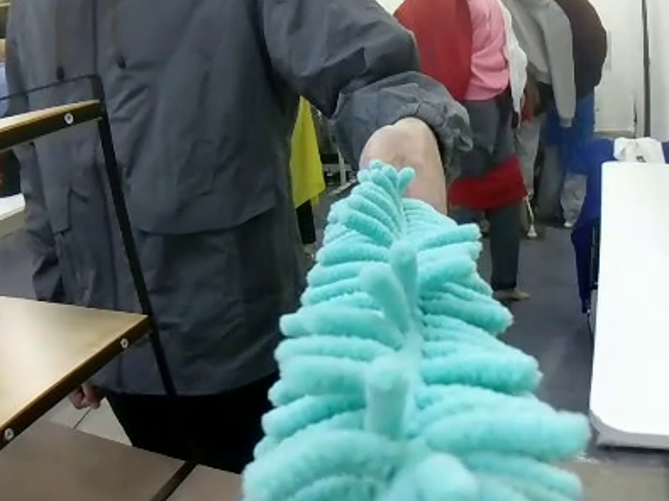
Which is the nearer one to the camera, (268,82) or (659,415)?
(659,415)

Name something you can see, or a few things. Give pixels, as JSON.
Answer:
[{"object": "duster", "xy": [402, 425]}]

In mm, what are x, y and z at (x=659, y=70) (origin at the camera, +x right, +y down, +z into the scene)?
(1737, -1008, 2890)

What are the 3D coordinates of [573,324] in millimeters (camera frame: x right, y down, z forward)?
(918, 278, 2219)

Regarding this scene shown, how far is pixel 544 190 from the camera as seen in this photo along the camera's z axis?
3133 millimetres

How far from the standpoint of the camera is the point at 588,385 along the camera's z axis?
1.846 m

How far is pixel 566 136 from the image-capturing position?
9.763 feet

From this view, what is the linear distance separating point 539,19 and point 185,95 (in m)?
2.584

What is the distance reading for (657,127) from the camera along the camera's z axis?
298.7 cm

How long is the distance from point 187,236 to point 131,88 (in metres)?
0.170

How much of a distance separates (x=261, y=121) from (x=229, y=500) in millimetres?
386

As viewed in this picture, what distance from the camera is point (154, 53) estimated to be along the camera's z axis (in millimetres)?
597

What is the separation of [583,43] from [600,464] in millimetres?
2172

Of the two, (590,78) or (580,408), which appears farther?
(590,78)

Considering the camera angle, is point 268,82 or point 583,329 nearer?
point 268,82

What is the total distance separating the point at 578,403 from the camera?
1.761 meters

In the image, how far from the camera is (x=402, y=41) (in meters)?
0.558

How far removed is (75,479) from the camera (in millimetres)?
546
